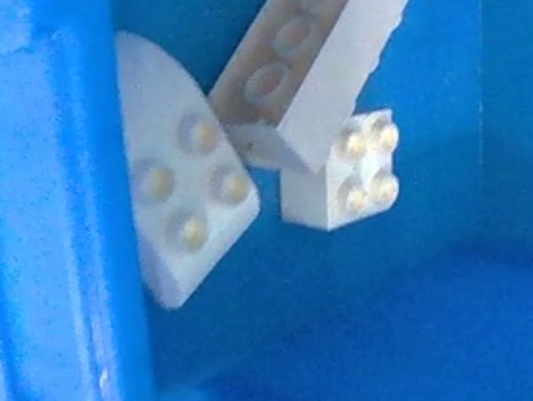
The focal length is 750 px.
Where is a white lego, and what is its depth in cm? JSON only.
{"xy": [282, 98], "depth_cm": 18.3}
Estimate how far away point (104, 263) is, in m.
0.118
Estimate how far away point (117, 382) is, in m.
0.123
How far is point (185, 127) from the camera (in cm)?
17.2
